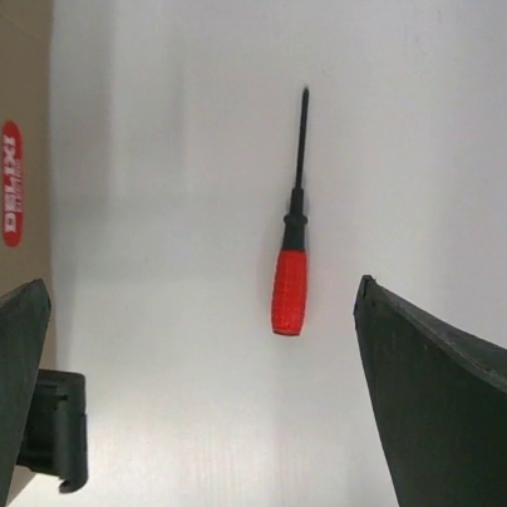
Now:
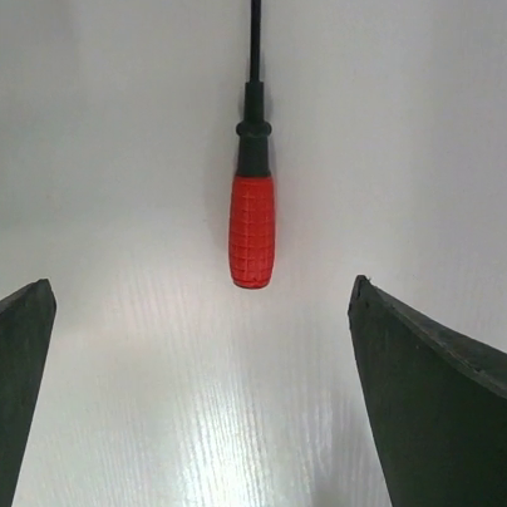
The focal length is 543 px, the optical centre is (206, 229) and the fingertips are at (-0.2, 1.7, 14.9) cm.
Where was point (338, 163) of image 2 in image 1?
[355, 251]
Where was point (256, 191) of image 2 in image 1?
[294, 260]
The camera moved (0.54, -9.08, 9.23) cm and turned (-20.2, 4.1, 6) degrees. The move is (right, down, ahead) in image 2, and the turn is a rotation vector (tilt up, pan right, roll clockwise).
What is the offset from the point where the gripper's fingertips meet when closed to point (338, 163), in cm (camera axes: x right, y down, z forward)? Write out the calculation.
Match in image 1: (355, 251)
Lens distortion: small
With the camera's turn undone = (355, 251) rotated by (20.2, -4.1, -6) degrees = (312, 41)
Disparity in y = 41 − 163 = -122 px
Pixels from centre = 41 − 229 = -188 px
Depth = (focal length × move down − pixels from centre × move ahead) / disparity = (543 × (-9.08) − (-188) × 9.23) / (-122) = (-4930.44 − (-1735.24)) / (-122) = -3195.2 / (-122) = 26.2 cm
Right of the camera = (x − centre x) × depth / focal length = (338 − 206) × 26.2 / 543 = 6.4 cm
Down from the camera = (y − centre y) × depth / focal length = (163 − 229) × 26.2 / 543 = -3.2 cm
Offset = (right, down, depth) − fingertips = (6.4, -3.2, 26.2) − (-0.2, 1.7, 14.9) = (6.6, -4.9, 11.3) cm
Between the fingers? no
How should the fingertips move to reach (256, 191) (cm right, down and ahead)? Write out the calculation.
Match in image 1: (294, 260)
Lens distortion: small
With the camera's turn undone = (294, 260) rotated by (20.2, -4.1, -6) degrees = (250, 57)
Disparity in y = 57 − 191 = -134 px
Pixels from centre = 57 − 229 = -172 px
Depth = (focal length × move down − pixels from centre × move ahead) / disparity = (543 × (-9.08) − (-172) × 9.23) / (-134) = (-4930.44 − (-1587.56)) / (-134) = -3342.88 / (-134) = 24.9 cm
Right of the camera = (x − centre x) × depth / focal length = (256 − 206) × 24.9 / 543 = 2.3 cm
Down from the camera = (y − centre y) × depth / focal length = (191 − 229) × 24.9 / 543 = -1.7 cm
Offset = (right, down, depth) − fingertips = (2.3, -1.7, 24.9) − (-0.2, 1.7, 14.9) = (2.5, -3.4, 10.0) cm
Between the fingers? no
